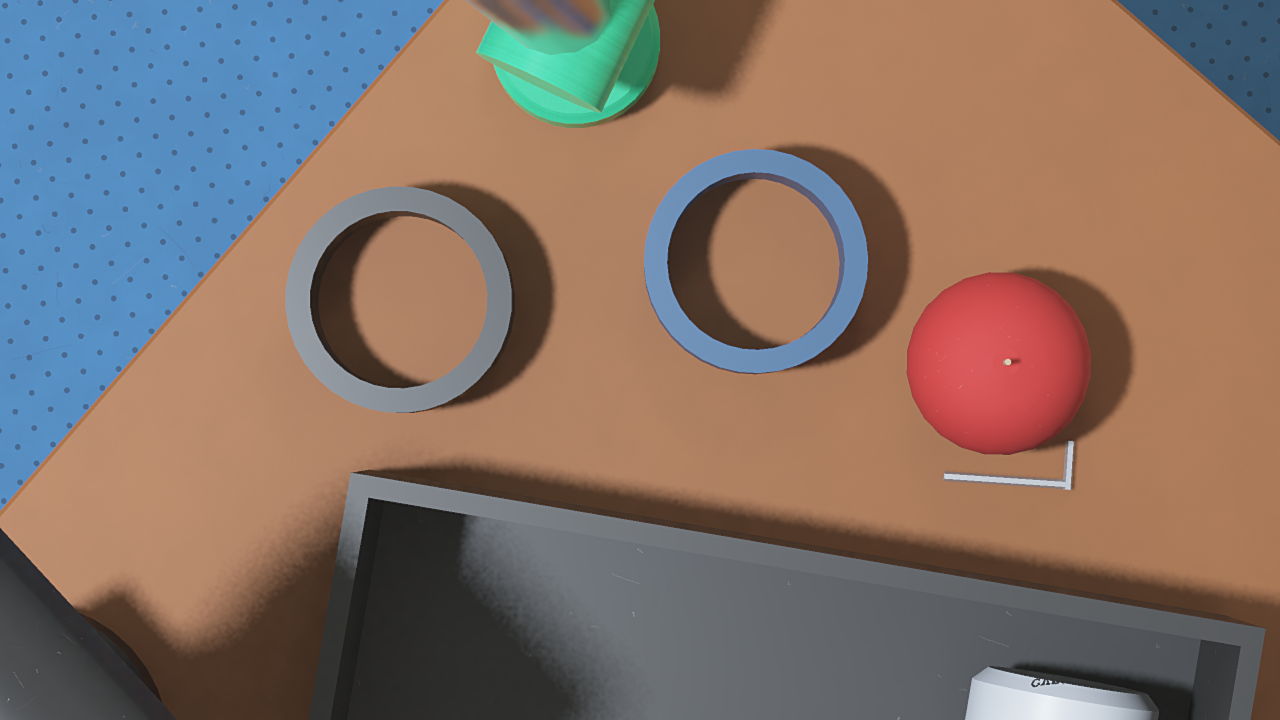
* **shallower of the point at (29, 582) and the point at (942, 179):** point at (29, 582)
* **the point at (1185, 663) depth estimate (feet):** 6.0
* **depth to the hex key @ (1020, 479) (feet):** 6.0
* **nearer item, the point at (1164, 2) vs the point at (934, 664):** point at (934, 664)
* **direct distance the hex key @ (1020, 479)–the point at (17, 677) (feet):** 1.8
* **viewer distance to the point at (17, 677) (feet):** 4.6
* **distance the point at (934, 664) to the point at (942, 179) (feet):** 0.7
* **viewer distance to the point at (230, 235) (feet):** 8.6
